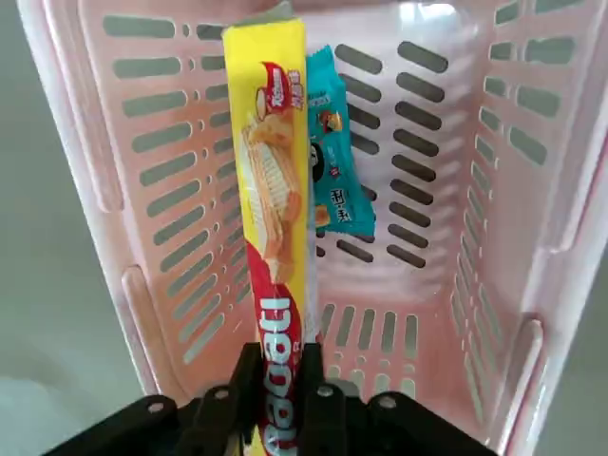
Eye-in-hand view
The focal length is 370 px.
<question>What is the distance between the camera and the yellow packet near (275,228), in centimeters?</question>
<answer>11.5 centimeters</answer>
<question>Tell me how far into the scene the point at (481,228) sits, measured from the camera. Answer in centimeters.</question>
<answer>20.7 centimeters</answer>
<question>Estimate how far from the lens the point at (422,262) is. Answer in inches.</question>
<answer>11.6 inches</answer>
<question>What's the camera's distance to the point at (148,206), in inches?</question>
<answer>7.3 inches</answer>
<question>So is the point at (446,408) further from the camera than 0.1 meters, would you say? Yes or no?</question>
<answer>yes</answer>
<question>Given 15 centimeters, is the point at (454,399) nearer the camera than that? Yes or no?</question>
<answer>no</answer>
